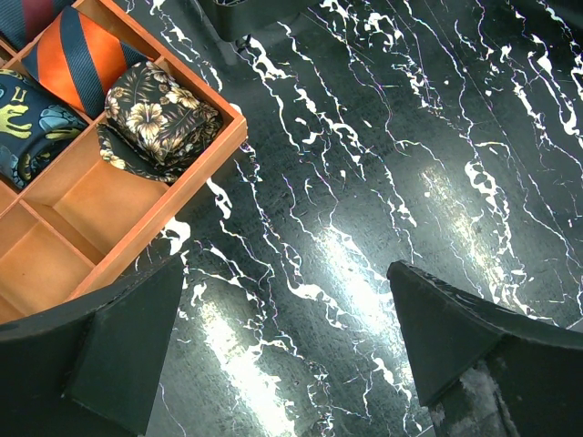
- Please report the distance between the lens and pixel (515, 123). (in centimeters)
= 38.4
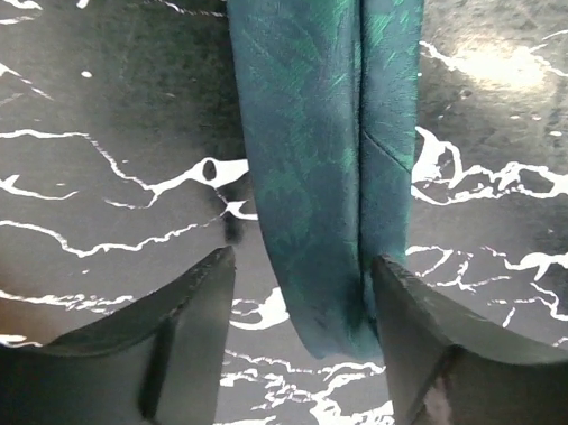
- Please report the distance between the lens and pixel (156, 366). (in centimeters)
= 7.6
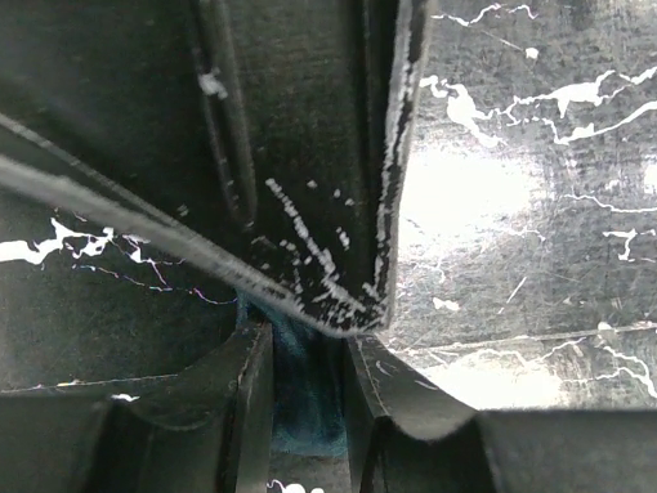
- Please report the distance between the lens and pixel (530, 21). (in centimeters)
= 16.5
